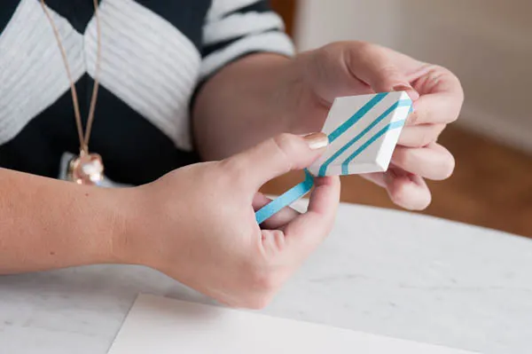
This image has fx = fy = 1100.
> Which is the more distant of pixel column 209, row 142 and the teal washi tape at column 285, row 199?
Pixel column 209, row 142.
> Which is nearer in depth, the white craft square at column 362, row 133 or pixel column 198, row 145?
The white craft square at column 362, row 133.
> Which is at less depth: pixel column 142, row 161 or pixel column 27, row 234?
Pixel column 27, row 234.
